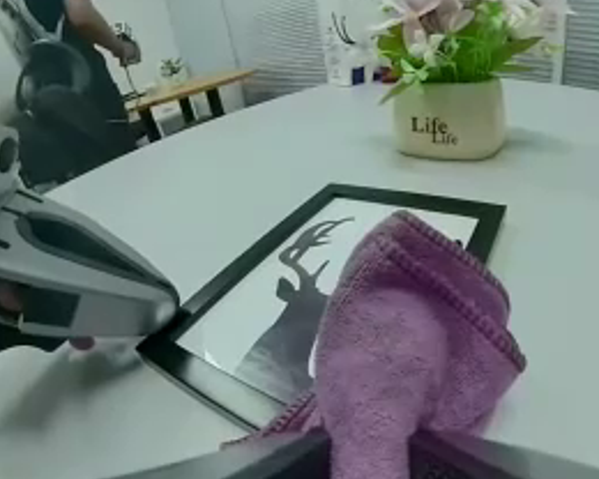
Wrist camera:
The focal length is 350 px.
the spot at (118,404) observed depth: 17.0 cm
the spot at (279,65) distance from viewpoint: 206.9 cm
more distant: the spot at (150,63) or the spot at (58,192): the spot at (150,63)
